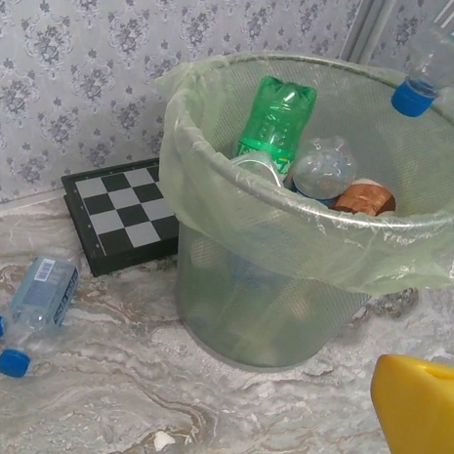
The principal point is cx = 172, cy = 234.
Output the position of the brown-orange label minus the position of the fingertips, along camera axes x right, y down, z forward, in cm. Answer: (19.5, -7.2, 30.0)
